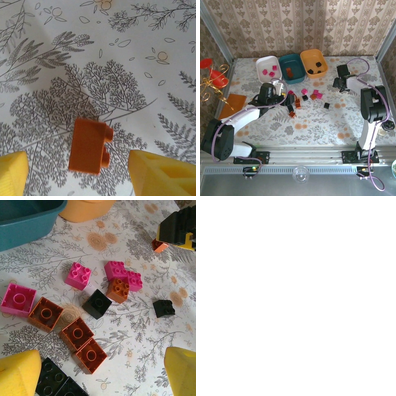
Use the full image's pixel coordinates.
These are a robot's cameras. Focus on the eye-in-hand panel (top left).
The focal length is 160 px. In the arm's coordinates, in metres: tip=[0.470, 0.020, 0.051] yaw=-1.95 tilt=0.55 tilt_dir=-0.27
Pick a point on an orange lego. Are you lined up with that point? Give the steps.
Orange lego: pixel (87, 144)
Going straight down, the gripper lands at: (78, 157)
Gap right in the image ≈ 0.006 m
Gap up in the image ≈ 0.008 m
Image right, in the arm's axes = (cos(yaw), sin(yaw)) = (cos(-1.95), sin(-1.95)) = (-0.370, -0.929)
Image up, in the arm's axes = (-sin(yaw), cos(yaw)) = (0.929, -0.370)
Move = gap right × image right + gap up × image up = 0.006 × (-0.370, -0.929) + 0.008 × (0.929, -0.370) = (0.005, -0.009) m
Goal = tip + move = (0.470, 0.020) + (0.005, -0.009) = (0.475, 0.011) m
Length of the move = √(0.005² + (-0.009)²) = 0.010 m
Lined up (within 0.02 m)? 0.010 < 0.02, so yes
